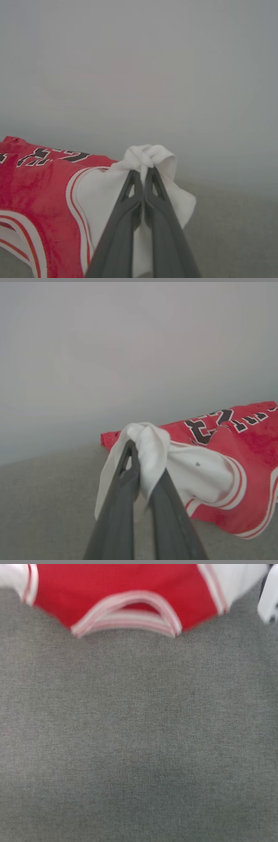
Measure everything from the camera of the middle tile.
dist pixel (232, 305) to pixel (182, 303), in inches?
Best guess: 3.7 inches.

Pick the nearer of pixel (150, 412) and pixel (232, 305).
Pixel (232, 305), I think.

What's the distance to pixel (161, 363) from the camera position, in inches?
Roughly 13.7 inches.

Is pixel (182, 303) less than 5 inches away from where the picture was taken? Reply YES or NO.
NO

